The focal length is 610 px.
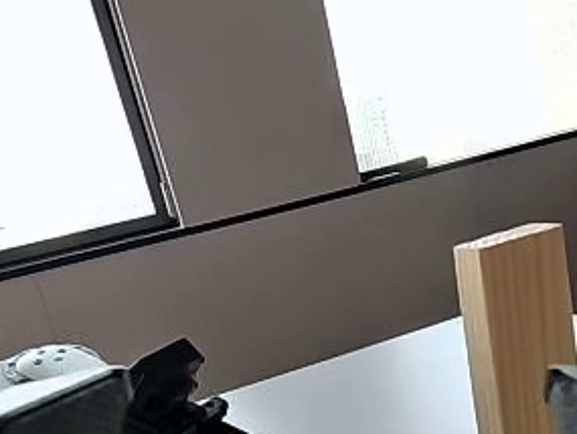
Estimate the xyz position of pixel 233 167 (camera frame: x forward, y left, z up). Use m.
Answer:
(1.486, 0.122, 0.106)

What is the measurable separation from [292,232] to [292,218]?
3.3 cm

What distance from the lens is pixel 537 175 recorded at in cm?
160.7

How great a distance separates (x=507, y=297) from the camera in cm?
20.0

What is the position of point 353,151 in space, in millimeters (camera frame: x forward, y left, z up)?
(1542, -158, 154)

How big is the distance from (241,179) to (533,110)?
893 mm

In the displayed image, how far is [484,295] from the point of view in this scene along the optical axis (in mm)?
200

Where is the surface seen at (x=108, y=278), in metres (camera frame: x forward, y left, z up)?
(1.390, 0.390, -0.139)

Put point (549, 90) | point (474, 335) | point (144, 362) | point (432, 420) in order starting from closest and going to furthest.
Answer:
point (474, 335) → point (144, 362) → point (432, 420) → point (549, 90)

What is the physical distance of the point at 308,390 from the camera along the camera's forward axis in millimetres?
768

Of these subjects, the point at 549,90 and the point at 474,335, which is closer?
the point at 474,335

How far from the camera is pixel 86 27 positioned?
1.520 meters

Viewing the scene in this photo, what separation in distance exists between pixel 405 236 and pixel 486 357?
1350mm

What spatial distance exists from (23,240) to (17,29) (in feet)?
1.453

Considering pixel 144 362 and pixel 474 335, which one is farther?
pixel 144 362

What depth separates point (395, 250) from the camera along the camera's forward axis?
4.992ft

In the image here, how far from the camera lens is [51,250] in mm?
1461

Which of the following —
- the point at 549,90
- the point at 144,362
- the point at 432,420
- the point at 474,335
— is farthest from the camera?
the point at 549,90

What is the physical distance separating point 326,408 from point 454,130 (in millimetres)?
1216

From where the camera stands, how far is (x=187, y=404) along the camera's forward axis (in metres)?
0.342

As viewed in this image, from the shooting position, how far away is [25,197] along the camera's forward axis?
148.9 centimetres

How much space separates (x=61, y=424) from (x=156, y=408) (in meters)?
0.257
